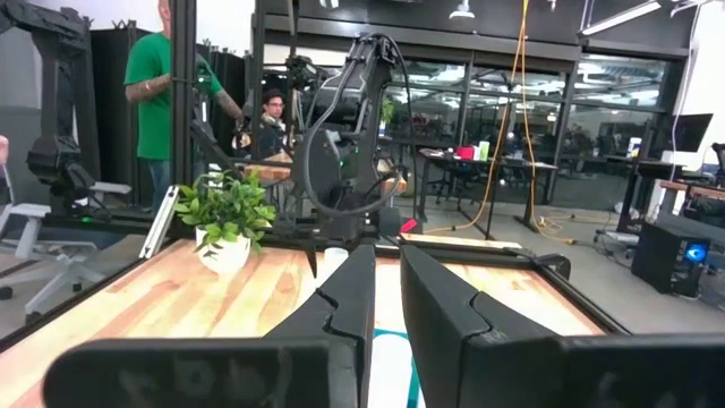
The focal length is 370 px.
Operator: Given point <307, 40> and point <131, 265>, return the one farther from the camera.
Robot: Looks like point <307, 40>.
Operator: Given point <315, 351> and point <674, 170>, return the one farther from the camera.
Robot: Looks like point <674, 170>.
Operator: Given point <190, 265> and point <639, 95>, return the one farther from the camera.
Robot: Looks like point <639, 95>.
